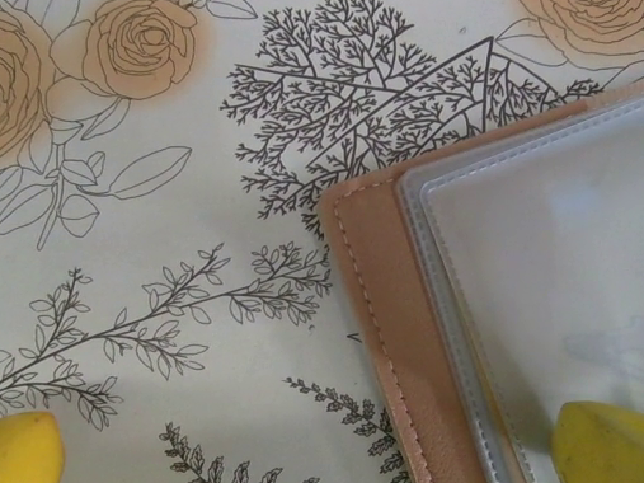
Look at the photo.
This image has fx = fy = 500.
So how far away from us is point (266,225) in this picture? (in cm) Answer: 10.9
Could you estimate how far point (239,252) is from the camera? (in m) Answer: 0.108
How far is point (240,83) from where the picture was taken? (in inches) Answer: 4.4
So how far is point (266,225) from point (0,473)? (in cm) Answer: 6.5
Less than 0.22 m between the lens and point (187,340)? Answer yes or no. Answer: yes
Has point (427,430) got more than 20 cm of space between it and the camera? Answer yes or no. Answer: no
